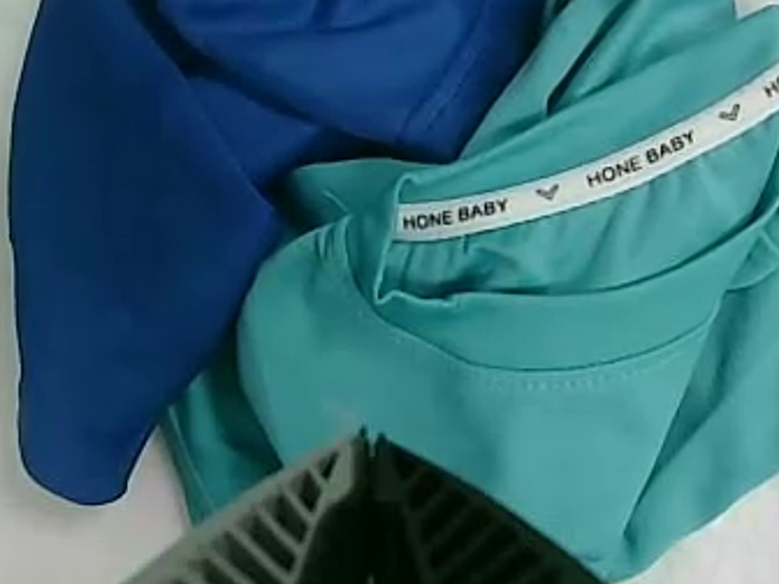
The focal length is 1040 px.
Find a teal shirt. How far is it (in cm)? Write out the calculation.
Pixel: (610, 316)
Endpoints: (442, 165), (690, 532)
Size in the image = √((690 - 442)² + (532 - 165)²) = 443 px
Physical size ≈ 12.0 cm
Distance from the camera = focal length · physical size / size in the image = 1040 · 12.0 / 443 = 28.2 cm
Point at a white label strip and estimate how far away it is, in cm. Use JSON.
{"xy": [471, 214], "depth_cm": 26.1}
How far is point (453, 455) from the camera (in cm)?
26.6
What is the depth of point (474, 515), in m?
0.114
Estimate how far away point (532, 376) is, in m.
0.259
